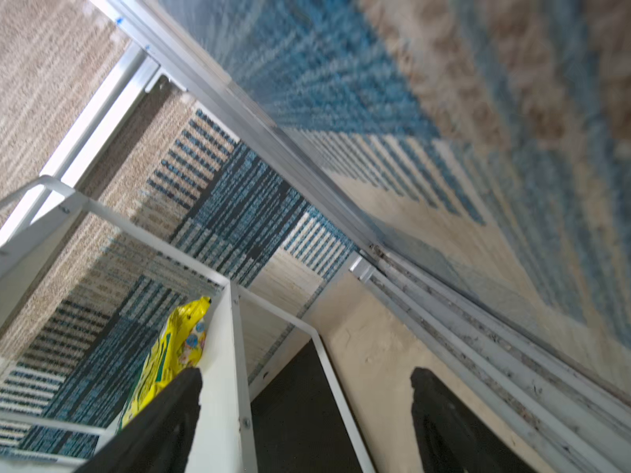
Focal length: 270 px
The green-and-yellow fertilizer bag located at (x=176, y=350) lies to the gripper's left.
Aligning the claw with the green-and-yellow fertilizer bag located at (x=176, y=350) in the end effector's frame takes 5.2 in to the left and 5.1 in down.
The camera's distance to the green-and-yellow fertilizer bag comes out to 10.6 in.
